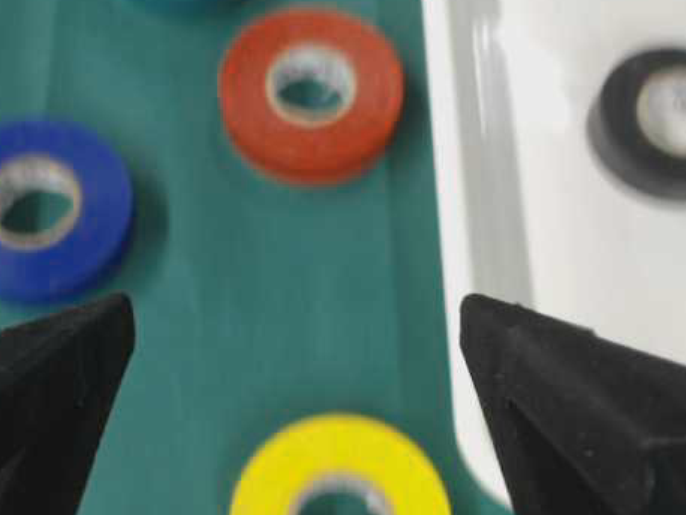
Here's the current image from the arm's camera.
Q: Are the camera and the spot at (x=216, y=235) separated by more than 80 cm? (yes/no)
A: no
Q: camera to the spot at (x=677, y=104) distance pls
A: 39.8 cm
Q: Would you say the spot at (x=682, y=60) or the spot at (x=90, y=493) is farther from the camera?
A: the spot at (x=682, y=60)
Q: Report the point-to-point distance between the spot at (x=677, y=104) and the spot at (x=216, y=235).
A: 19.3 cm
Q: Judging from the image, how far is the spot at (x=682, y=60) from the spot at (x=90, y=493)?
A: 28.1 cm
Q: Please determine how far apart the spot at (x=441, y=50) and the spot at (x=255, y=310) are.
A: 12.0 cm
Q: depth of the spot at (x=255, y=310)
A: 36.0 cm
